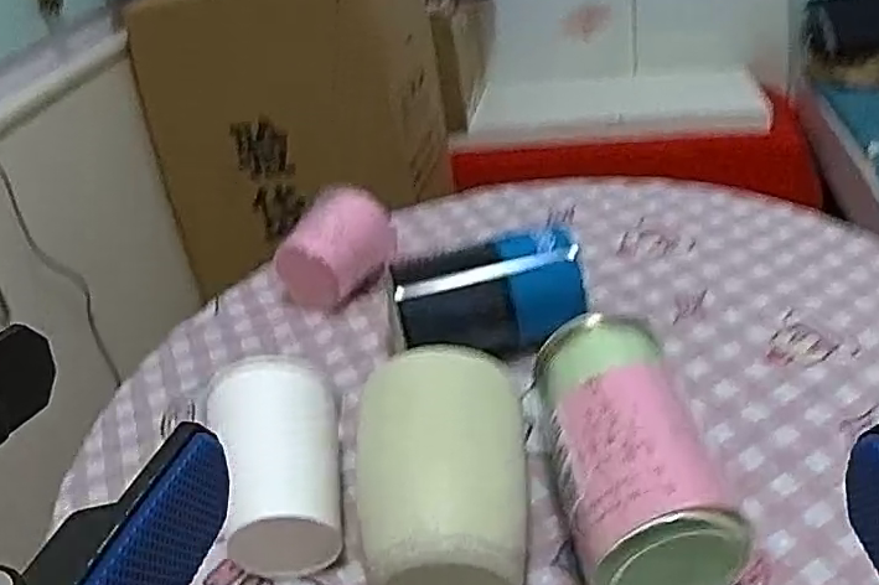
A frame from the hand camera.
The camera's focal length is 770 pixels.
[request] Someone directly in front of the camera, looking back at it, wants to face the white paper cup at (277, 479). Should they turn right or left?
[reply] right
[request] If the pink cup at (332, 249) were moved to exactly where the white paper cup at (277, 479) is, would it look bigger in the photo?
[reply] yes
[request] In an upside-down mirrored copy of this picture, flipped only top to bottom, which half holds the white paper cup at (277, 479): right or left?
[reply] left
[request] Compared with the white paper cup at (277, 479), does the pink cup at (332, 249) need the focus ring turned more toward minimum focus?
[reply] no
